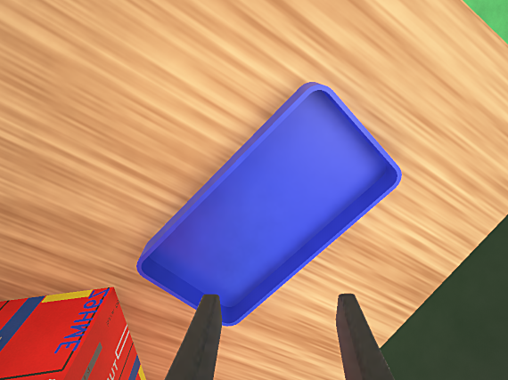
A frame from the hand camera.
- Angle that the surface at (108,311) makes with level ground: 90 deg
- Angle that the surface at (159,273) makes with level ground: 90 deg
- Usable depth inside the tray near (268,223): 1.2 centimeters
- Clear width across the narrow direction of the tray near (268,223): 6.0 centimeters
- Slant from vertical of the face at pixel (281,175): 90 deg
